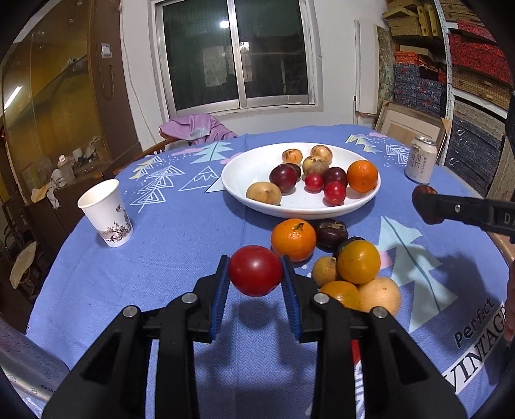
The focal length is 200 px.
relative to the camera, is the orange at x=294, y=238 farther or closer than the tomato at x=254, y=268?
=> Farther
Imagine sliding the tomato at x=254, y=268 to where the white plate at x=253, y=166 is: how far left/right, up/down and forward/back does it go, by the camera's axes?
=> Left by 0.3 cm, then up by 11.6 cm, then forward by 26.8 cm
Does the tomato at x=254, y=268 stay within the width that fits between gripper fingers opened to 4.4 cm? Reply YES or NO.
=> YES
